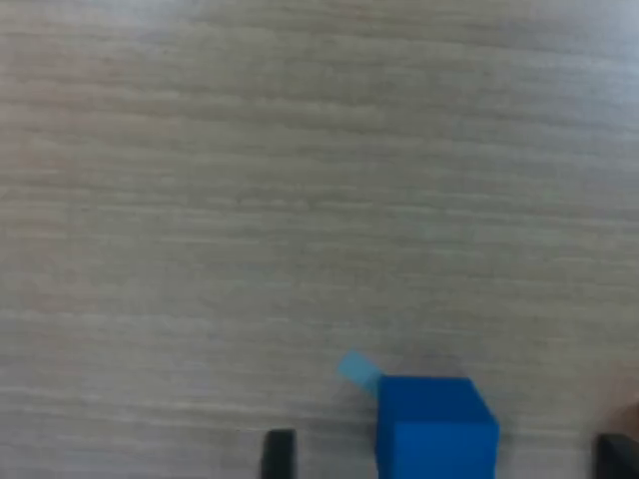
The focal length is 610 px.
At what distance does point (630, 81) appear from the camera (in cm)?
15.9

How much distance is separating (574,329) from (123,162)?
13.0cm

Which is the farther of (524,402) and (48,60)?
(524,402)

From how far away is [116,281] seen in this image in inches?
6.43

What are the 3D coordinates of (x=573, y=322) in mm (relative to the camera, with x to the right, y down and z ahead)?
(71, 23, 171)

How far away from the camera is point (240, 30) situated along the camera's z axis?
0.15 metres

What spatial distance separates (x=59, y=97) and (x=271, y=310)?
7.7 cm

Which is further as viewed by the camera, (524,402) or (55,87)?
(524,402)

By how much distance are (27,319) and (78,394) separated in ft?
0.08

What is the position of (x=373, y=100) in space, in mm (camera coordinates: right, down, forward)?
(14, -36, 157)

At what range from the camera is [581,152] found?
0.16m

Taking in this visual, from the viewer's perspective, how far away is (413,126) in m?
0.16

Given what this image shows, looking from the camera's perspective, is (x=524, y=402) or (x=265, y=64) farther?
(x=524, y=402)

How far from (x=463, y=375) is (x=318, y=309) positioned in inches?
1.79

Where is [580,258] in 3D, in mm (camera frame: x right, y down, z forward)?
(71, 5, 167)

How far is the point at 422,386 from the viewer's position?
6.54 inches

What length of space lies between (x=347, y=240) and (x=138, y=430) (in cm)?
7.9

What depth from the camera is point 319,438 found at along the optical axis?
0.17 m

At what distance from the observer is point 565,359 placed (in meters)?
0.17

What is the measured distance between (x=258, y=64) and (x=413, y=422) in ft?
0.32

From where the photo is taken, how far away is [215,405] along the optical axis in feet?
0.56
